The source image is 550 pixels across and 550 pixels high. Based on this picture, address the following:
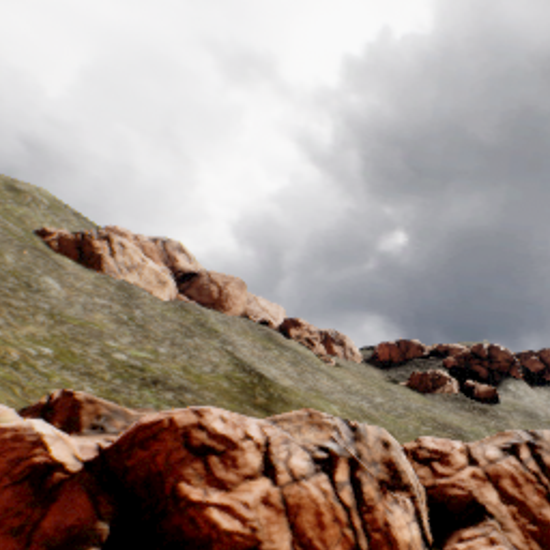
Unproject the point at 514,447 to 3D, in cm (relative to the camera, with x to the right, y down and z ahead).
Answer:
(1493, 1094, 4012)

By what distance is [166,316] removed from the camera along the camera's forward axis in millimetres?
79328

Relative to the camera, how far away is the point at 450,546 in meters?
33.9

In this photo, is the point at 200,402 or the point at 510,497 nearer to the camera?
the point at 510,497

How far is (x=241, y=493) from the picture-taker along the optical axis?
27.8 metres

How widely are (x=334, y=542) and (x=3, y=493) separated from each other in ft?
40.9

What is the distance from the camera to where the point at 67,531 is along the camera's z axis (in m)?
25.8

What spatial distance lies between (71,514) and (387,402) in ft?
171

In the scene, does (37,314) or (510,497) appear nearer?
(510,497)

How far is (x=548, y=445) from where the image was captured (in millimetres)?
42482

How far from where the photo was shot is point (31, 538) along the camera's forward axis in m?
25.7

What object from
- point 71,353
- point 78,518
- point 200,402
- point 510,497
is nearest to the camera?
point 78,518

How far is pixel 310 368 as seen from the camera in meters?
78.4

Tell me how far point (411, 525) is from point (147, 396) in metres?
26.9

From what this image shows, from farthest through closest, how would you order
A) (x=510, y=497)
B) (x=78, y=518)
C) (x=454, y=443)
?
1. (x=454, y=443)
2. (x=510, y=497)
3. (x=78, y=518)

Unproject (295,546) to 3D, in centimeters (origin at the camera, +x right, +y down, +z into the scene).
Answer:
(88, 1108, 2726)

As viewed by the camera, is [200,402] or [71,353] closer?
[200,402]

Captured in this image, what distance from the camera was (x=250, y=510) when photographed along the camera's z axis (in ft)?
89.0

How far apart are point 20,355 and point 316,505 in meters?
32.0

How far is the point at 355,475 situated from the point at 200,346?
42.3 meters

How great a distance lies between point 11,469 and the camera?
27784 millimetres

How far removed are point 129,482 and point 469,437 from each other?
4499 cm

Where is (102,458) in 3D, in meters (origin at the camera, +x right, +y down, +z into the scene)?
(-6.60, 7.60, 29.32)
